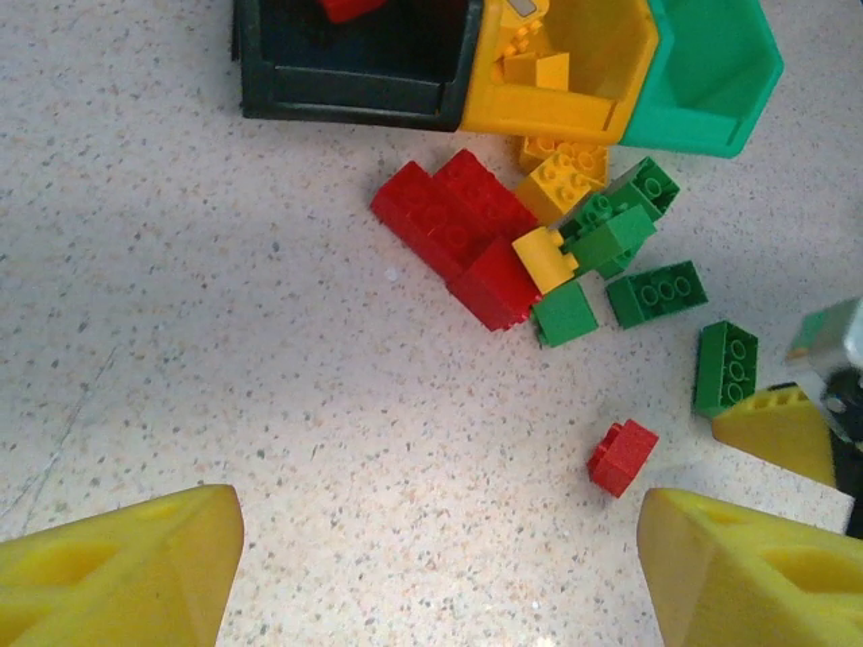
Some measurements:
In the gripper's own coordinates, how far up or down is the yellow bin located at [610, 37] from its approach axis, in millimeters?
85 mm up
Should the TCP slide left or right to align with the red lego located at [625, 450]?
right
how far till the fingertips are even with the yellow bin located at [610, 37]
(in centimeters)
approximately 32.4 cm
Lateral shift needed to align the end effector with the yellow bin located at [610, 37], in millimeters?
110 mm to the right
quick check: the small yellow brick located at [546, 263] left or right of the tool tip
right
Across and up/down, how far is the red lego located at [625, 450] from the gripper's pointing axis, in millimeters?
102 mm to the right, then 119 mm down
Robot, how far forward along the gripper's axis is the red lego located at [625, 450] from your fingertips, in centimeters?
approximately 15.7 cm
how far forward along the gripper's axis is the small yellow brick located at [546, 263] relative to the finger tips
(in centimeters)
approximately 19.2 cm
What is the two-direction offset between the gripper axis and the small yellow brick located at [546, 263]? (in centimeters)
5.5 cm to the right, then 2.4 cm down
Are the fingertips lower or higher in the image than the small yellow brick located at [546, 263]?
lower
